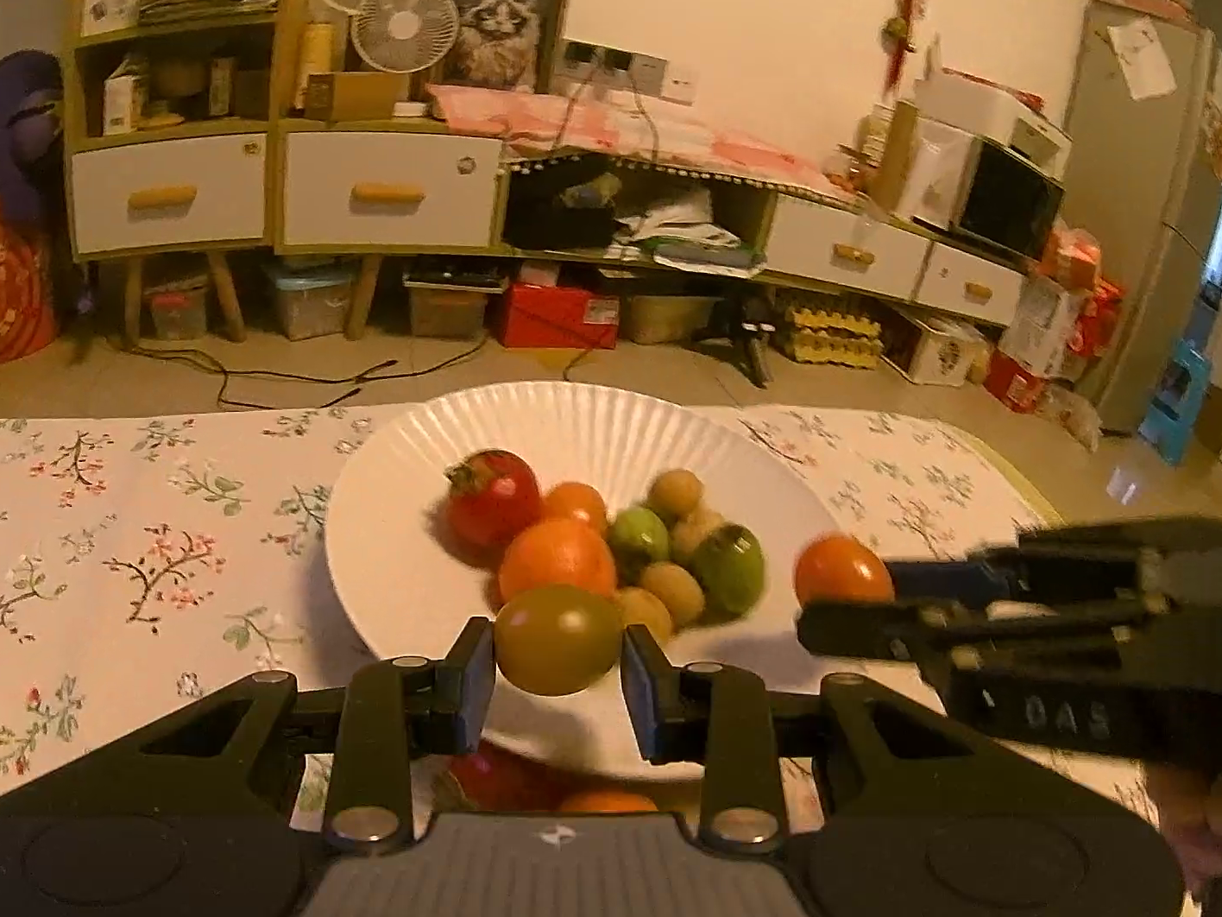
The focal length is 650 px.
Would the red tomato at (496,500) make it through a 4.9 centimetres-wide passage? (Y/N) Y
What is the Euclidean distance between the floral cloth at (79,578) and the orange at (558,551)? 20 centimetres
